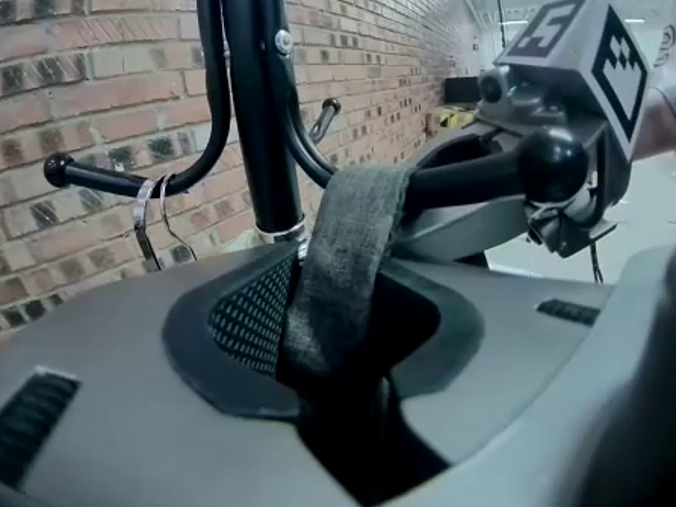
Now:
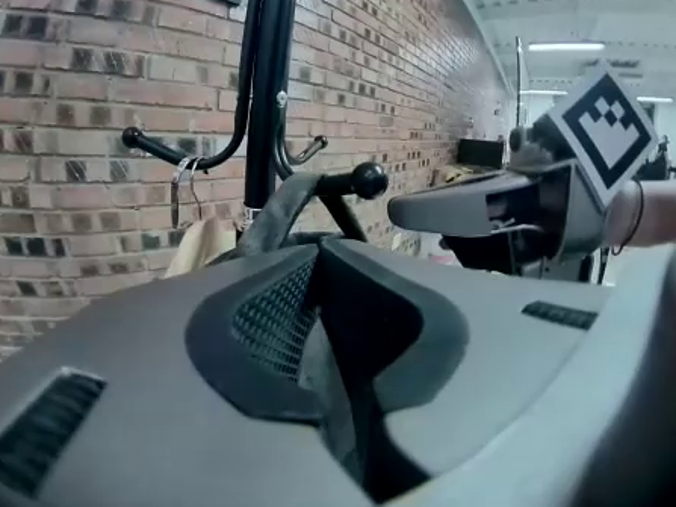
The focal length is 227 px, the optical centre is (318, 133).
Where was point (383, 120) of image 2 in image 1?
[371, 71]
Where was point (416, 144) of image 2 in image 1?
[406, 91]
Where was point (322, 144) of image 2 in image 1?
[335, 110]
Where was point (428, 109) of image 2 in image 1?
[412, 53]
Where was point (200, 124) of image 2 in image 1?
[170, 118]
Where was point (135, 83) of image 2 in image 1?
[80, 90]
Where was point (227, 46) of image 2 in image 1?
[181, 16]
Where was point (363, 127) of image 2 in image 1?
[353, 83]
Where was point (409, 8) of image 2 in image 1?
out of view
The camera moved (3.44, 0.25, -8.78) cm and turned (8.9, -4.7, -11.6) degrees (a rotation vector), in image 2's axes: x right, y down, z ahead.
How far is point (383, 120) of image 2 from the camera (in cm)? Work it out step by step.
Match in image 1: (371, 71)
Lens distortion: small
Corrected for the turn = (371, 71) rotated by (-8.9, 4.7, 11.6) degrees = (397, 120)
Shift in x = 397 - 383 = 14 px
Pixels from centre = 397 - 318 = 79 px
Depth = (focal length * move right - pixels from centre * move ahead) / shift = (227 * 3.44 - 79 * (-8.78)) / 14 = (780.88 - (-693.62)) / 14 = 1474.5 / 14 = 105.3 cm
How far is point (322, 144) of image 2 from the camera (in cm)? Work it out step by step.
Match in image 1: (335, 110)
Lens distortion: small
Corrected for the turn = (335, 110) rotated by (-8.9, 4.7, 11.6) degrees = (354, 151)
Shift in x = 354 - 322 = 32 px
Pixels from centre = 354 - 318 = 36 px
Depth = (focal length * move right - pixels from centre * move ahead) / shift = (227 * 3.44 - 36 * (-8.78)) / 32 = (780.88 - (-316.08)) / 32 = 1096.96 / 32 = 34.3 cm
